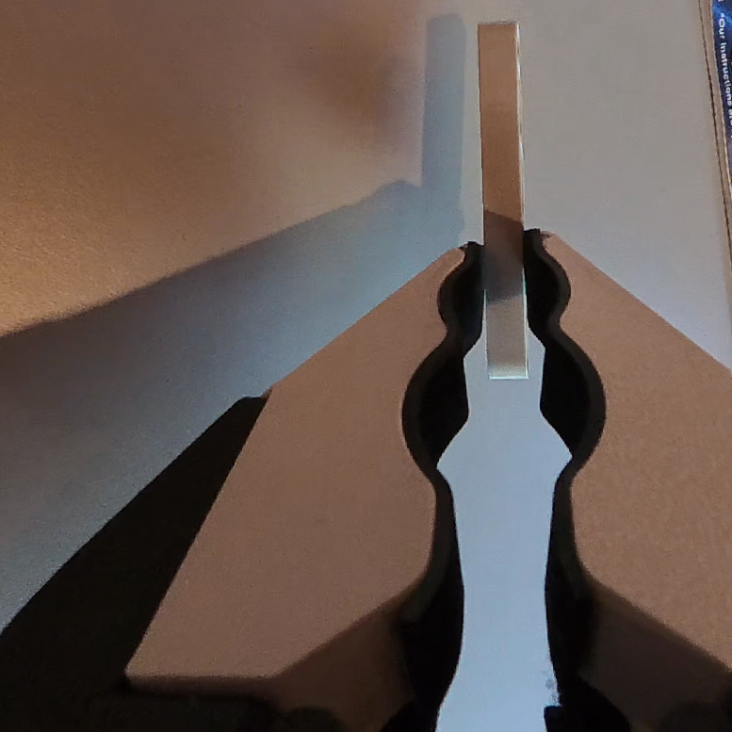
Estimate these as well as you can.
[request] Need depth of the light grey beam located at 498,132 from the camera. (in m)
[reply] 0.138 meters
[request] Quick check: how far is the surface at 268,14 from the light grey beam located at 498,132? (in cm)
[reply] 4.6 centimeters
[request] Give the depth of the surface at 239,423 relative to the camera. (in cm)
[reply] 9.6 centimeters
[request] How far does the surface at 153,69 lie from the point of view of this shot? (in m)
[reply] 0.131 meters
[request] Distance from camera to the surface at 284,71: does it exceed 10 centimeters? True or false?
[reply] True
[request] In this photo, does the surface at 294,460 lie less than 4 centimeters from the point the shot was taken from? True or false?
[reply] False
